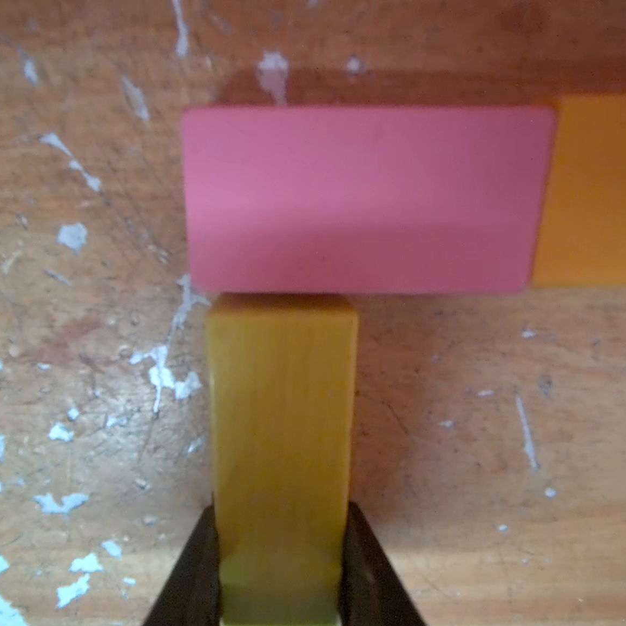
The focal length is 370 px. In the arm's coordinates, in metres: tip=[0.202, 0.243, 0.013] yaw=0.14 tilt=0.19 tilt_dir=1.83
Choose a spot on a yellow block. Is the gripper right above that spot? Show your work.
Yellow block: pixel (265, 553)
Spot straight below the gripper: (284, 527)
Error right in the picture ≈ -0.004 m
Error up in the picture ≈ 0.007 m (measured parallel to the ground, though from here the point appears below the landing spot)
Picture right, in the arm's axes = (cos(yaw), sin(yaw)) = (cos(0.14), sin(0.14)) = (0.990, 0.140)
Picture up, in the arm's axes = (-sin(yaw), cos(yaw)) = (-0.140, 0.990)
Move = error right · picture right + error up · picture up = -0.004 · (0.990, 0.140) + 0.007 · (-0.140, 0.990) = (-0.005, 0.006) m
Goal = tip + move = (0.202, 0.243) + (-0.005, 0.006) = (0.197, 0.249) m
Distance to move = √((-0.005)² + 0.006²) = 0.008 m
Lined up (within 0.02 m)? 0.008 < 0.02, so yes
